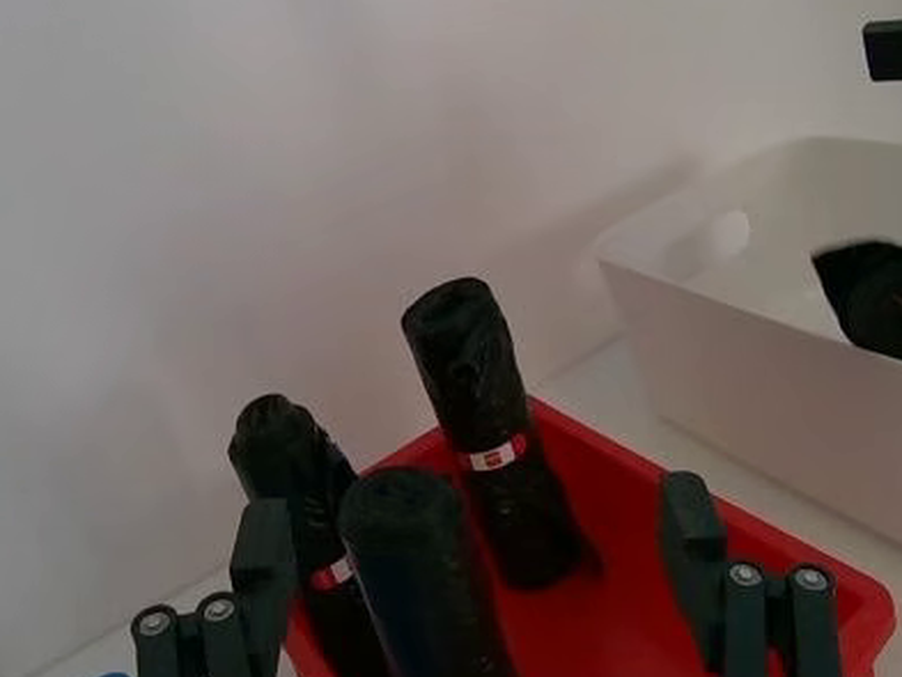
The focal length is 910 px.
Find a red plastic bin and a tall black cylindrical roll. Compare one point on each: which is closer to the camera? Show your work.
Red plastic bin: pixel (600, 639), depth ≈ 41.3 cm
Tall black cylindrical roll: pixel (405, 528), depth ≈ 27.1 cm
Depths: 27.1 < 41.3
Answer: tall black cylindrical roll
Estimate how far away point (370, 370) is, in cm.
56.5
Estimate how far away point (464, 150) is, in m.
0.57
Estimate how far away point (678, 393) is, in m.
0.51
